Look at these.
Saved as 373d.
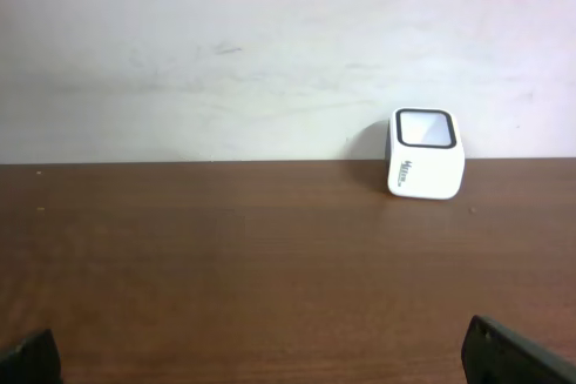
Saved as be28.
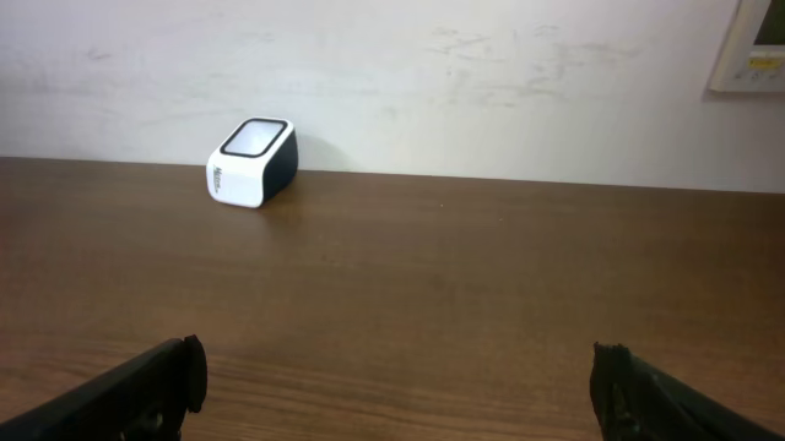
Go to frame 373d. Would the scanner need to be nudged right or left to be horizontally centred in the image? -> left
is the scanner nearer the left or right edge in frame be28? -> left
